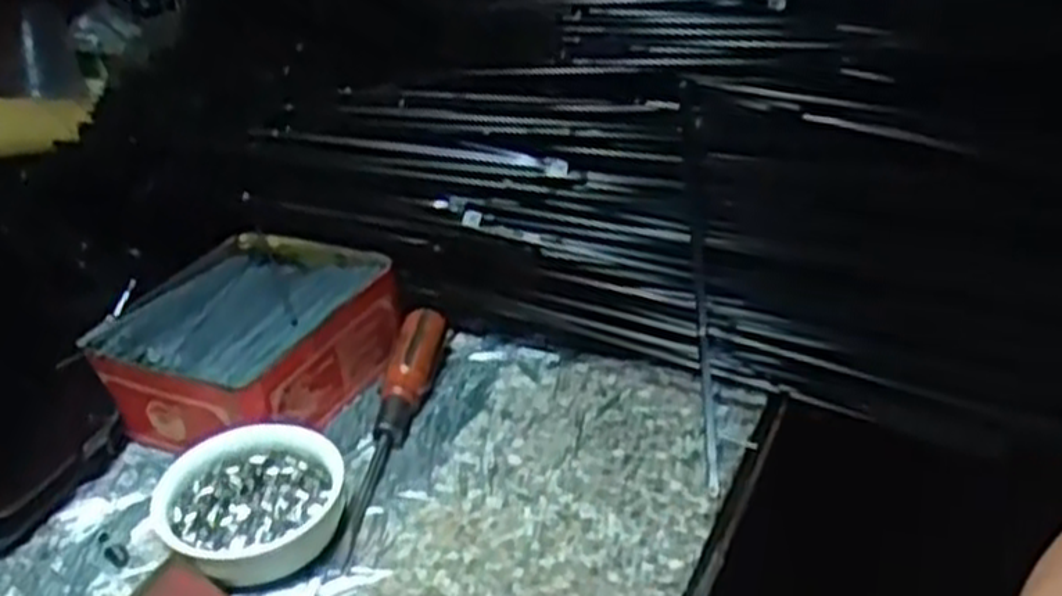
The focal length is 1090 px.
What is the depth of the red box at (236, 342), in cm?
51.1
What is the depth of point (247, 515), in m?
0.413
